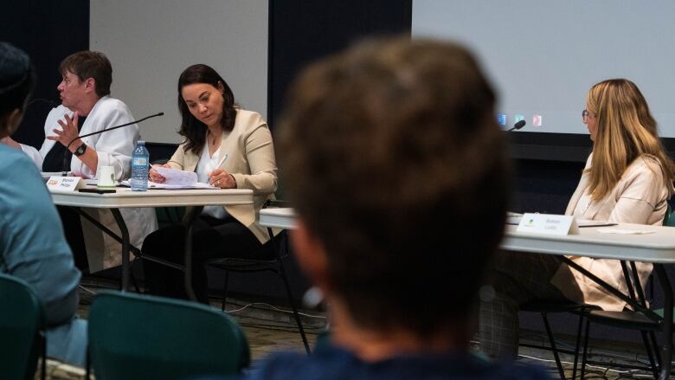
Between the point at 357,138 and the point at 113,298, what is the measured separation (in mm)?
1731

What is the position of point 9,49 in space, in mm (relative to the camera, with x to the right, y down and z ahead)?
(-630, -269, 3518)

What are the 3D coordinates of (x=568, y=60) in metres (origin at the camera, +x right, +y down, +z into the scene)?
(1.05, -0.59, 8.37)

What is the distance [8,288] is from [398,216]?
1971 millimetres

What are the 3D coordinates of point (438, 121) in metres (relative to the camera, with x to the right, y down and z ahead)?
(0.06, -0.04, 1.08)

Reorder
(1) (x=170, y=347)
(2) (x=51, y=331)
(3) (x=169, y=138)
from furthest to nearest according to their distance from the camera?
(3) (x=169, y=138)
(2) (x=51, y=331)
(1) (x=170, y=347)

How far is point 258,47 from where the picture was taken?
34.2 feet

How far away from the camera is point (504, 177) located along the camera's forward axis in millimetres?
1133

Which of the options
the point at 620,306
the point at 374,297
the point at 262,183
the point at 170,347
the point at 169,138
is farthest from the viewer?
the point at 169,138

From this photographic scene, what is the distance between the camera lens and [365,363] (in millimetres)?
1186

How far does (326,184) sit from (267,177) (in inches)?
256

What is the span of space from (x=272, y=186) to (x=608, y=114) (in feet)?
6.32

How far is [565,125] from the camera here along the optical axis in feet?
27.7

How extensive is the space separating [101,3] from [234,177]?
4677mm

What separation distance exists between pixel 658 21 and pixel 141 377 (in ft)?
18.3

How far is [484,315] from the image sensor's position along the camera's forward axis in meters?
5.87

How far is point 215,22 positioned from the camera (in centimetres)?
1079

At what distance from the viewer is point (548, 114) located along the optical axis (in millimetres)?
8519

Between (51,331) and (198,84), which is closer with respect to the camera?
(51,331)

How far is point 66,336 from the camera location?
11.3ft

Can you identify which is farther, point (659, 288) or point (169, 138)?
point (169, 138)

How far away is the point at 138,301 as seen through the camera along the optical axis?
8.84 ft

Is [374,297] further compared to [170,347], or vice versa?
[170,347]
